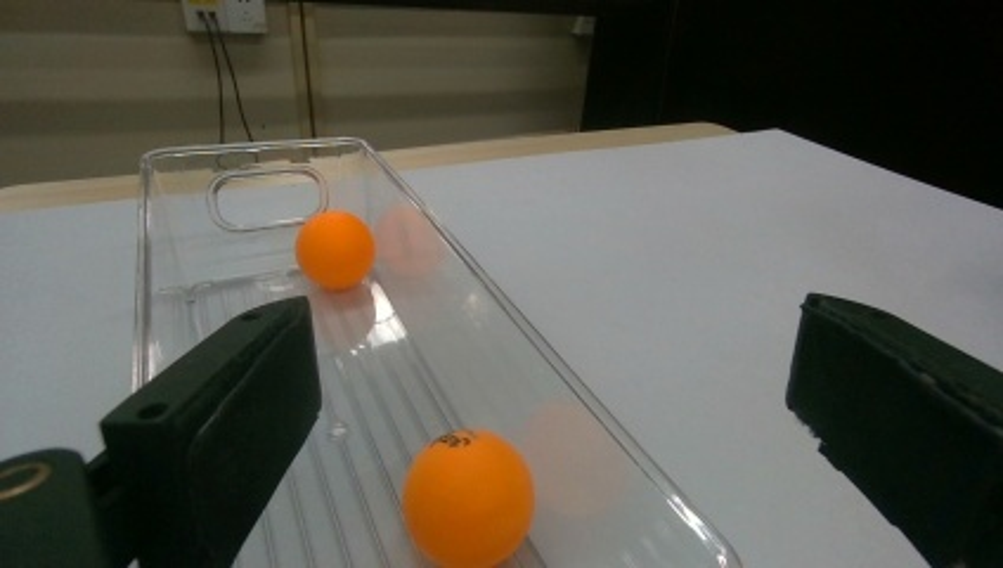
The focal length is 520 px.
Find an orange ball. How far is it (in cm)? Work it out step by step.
Pixel: (469, 483)
Edge pixels: (403, 499), (533, 499)
Size in the image = 533 - 403 = 130 px
Actual size: about 3.8 cm
Distance = focal length * actual size / size in the image = 520 * 3.8 / 130 = 15.2 cm
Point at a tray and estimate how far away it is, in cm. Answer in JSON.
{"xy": [436, 360], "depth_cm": 24.3}
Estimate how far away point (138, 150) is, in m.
1.25
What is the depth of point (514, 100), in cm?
175.2
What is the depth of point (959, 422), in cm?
5.7
